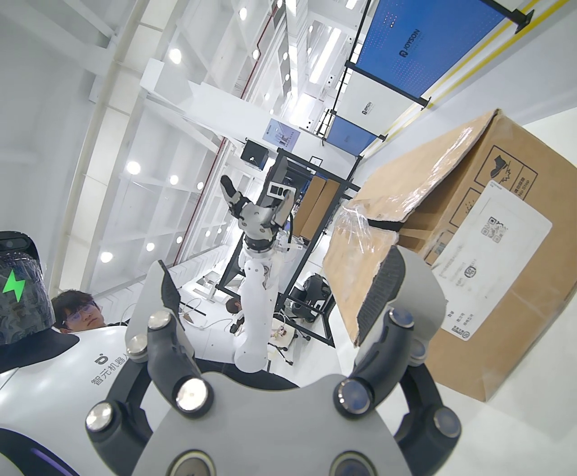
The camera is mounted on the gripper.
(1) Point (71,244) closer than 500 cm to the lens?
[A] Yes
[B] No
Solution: [A] Yes
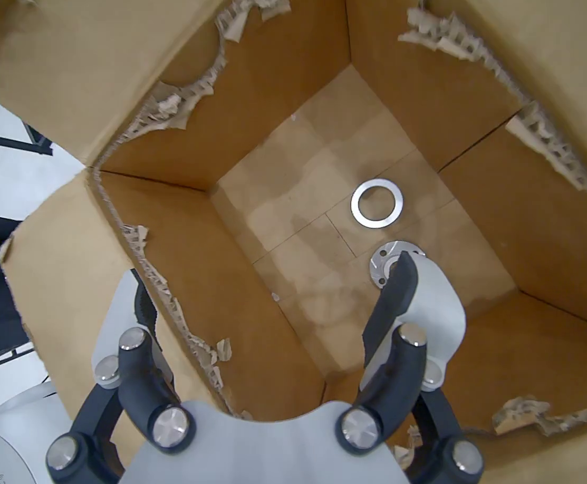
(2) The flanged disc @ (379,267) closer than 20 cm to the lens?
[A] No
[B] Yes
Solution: [A] No
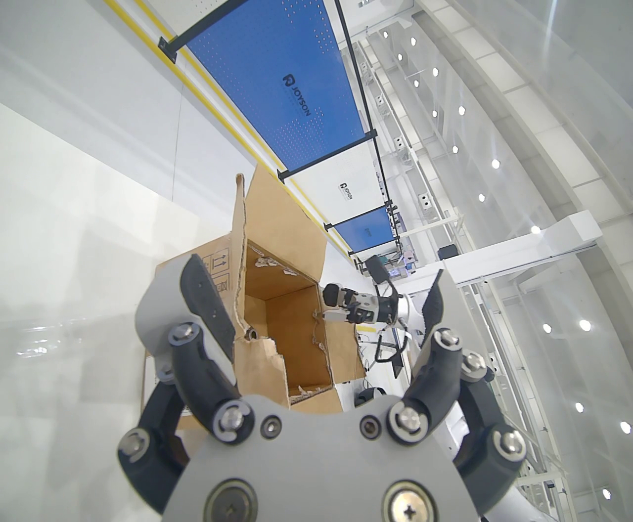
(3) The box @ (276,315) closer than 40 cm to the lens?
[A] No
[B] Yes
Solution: [A] No
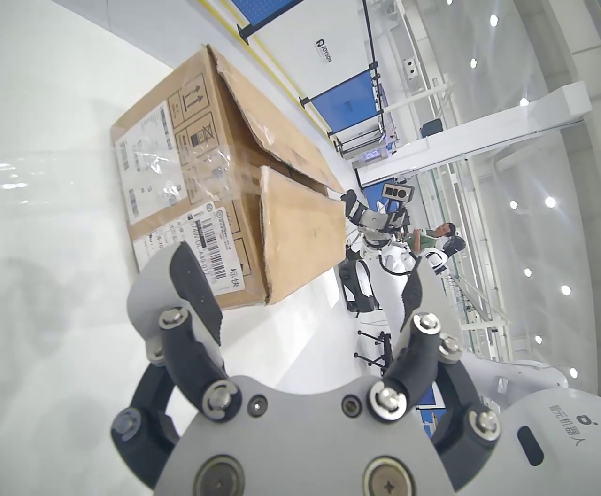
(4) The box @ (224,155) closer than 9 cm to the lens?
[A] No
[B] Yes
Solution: [A] No
